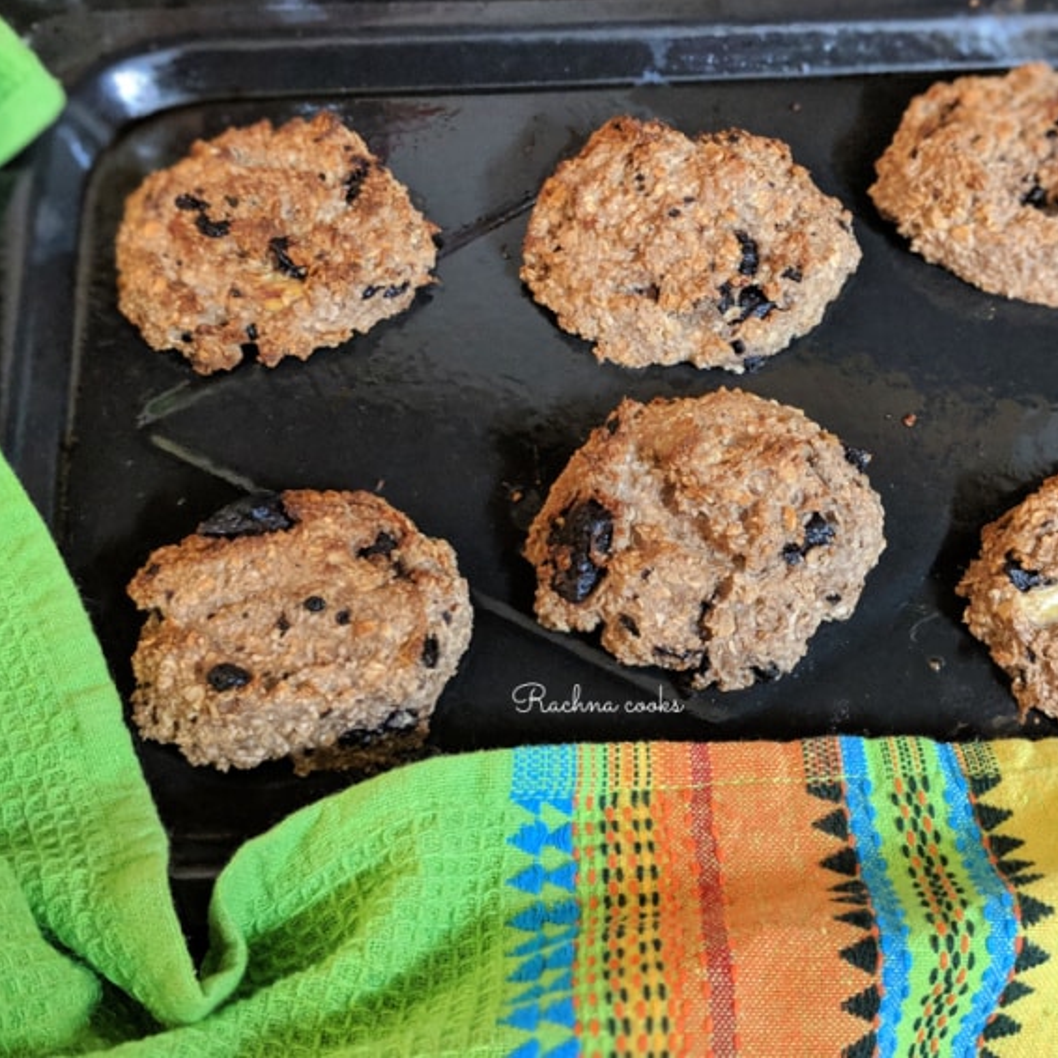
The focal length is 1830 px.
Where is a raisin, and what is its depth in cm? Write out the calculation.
Pixel: (580, 548)
Edges: (571, 600), (589, 498)
Size in the image = √((589 - 571)² + (600 - 498)²) = 104 px
True size ≈ 2.1 cm
Distance = focal length · true size / size in the image = 1830 · 2.1 / 104 = 37.0 cm
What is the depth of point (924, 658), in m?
0.38
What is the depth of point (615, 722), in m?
0.37
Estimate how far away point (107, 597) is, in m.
0.37
